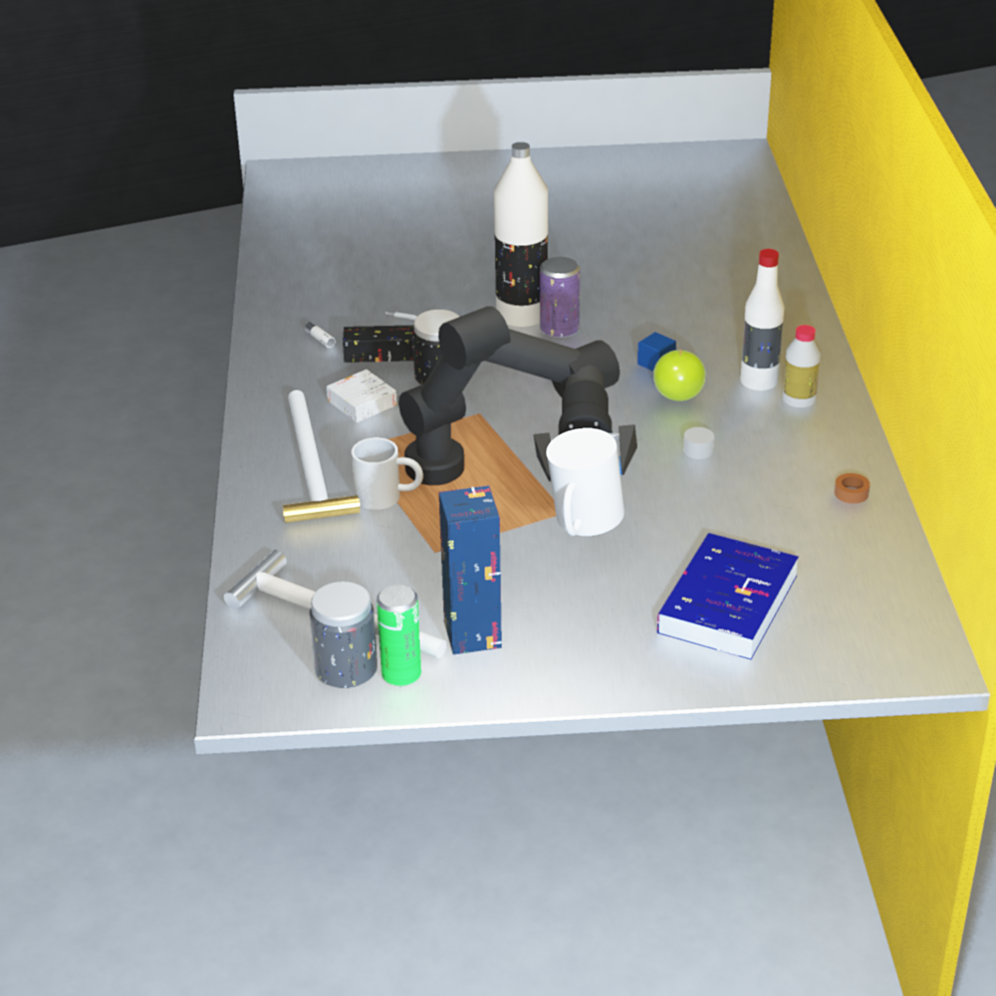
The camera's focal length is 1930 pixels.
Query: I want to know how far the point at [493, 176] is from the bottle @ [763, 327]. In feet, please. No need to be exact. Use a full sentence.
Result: The straight-line distance between the point at [493, 176] and the bottle @ [763, 327] is 3 feet.
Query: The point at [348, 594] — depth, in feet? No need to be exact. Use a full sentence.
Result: The distance from the camera to the point at [348, 594] is 8 feet.
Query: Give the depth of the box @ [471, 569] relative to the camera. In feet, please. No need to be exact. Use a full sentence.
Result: Measured from the camera, the box @ [471, 569] is 8 feet away.
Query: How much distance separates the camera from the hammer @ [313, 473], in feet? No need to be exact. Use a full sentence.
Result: The camera is separated from the hammer @ [313, 473] by 9 feet.
